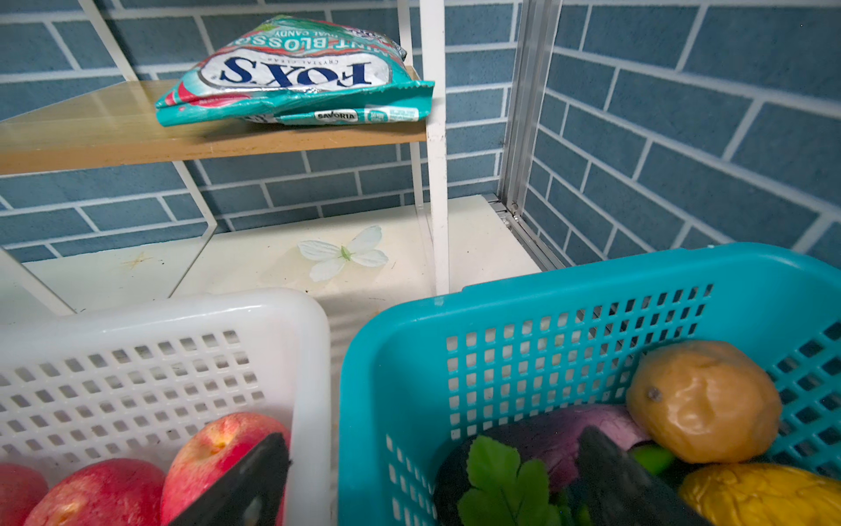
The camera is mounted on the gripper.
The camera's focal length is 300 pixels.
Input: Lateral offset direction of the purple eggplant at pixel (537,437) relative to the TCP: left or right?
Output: right
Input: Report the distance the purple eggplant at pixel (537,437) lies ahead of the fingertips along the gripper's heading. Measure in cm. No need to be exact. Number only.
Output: 6
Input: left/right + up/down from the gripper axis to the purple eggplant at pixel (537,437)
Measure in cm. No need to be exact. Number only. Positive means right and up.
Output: (7, -7)
